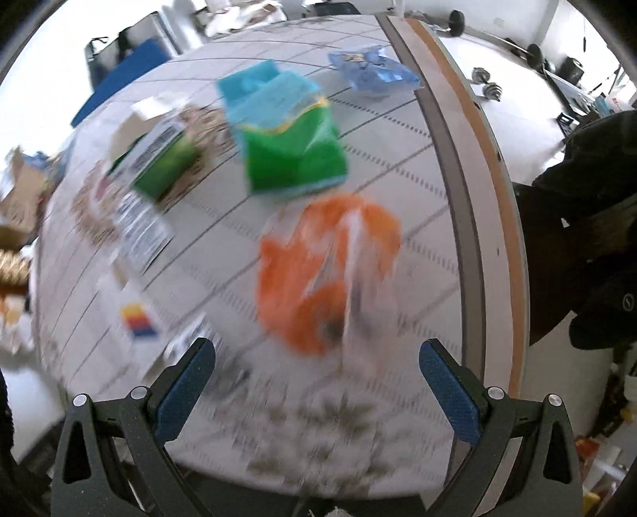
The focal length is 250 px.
Between the blurred orange wrapper at [327, 271] and the spot at pixel [421, 110], the one lying at greater depth is the spot at pixel [421, 110].
The distance from the camera to the desk at [398, 159] comes out to 20.3 cm.
The spot at pixel [129, 230] sits 23.9 cm from the camera.
The distance from the camera to the spot at pixel [268, 65] comes out to 21.0 cm.
